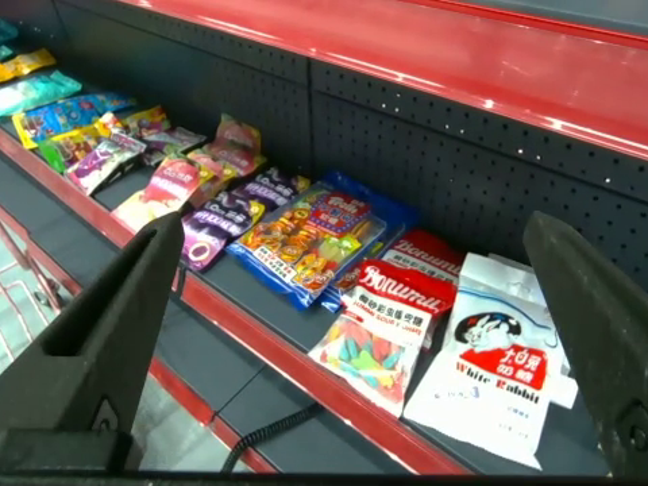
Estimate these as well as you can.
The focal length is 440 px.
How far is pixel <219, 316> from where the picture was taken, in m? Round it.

0.62 meters

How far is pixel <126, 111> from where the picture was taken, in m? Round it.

1.03 meters

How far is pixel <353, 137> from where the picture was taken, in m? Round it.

0.71 meters

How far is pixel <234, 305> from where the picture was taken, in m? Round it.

0.60 meters

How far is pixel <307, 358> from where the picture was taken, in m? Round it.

0.54 meters

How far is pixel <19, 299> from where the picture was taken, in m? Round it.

1.25 meters

